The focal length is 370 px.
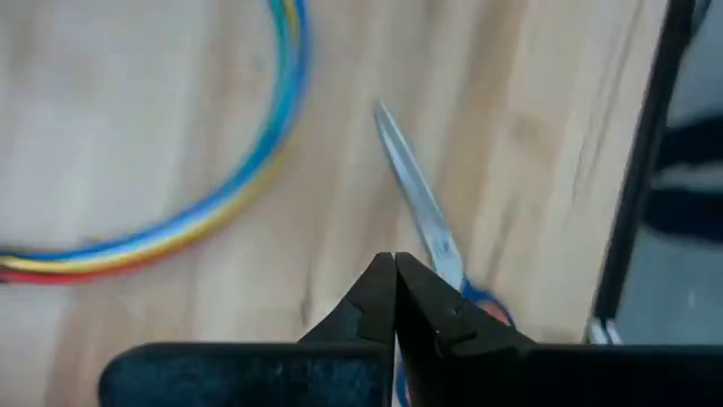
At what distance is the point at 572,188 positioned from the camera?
0.236 meters

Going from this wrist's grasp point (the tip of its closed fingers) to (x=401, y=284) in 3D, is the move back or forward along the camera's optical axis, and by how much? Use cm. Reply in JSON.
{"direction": "back", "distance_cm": 2.5}

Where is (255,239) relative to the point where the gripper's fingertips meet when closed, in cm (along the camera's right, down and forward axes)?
(-7.1, -0.1, 9.7)

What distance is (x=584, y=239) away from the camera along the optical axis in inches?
9.48

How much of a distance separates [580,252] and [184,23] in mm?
274

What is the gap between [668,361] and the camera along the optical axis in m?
0.035

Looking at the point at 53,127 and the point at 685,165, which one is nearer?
the point at 53,127

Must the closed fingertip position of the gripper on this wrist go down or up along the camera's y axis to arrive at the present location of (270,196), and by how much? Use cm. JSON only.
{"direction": "up", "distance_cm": 2.5}

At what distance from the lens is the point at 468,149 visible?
8.76 inches

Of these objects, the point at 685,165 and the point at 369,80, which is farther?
the point at 685,165

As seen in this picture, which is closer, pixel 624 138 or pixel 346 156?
pixel 346 156

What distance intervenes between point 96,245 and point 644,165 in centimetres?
33.8

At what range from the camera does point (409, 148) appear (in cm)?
21.6

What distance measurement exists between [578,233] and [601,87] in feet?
0.312

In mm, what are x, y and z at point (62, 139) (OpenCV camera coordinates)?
(-155, -35, 187)

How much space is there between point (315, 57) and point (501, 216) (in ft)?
0.480

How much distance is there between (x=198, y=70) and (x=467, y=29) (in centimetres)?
15.5

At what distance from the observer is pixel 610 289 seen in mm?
247

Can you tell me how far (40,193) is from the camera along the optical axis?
18.7 centimetres

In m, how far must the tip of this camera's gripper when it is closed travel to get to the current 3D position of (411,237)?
0.113

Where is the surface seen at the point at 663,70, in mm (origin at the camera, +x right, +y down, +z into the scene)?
(199, -90, 240)

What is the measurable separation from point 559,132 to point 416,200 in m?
0.104

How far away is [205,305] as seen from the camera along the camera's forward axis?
205mm

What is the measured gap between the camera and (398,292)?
0.083m

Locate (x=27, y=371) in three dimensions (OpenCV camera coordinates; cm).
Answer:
(-17.8, 8.7, 19.3)
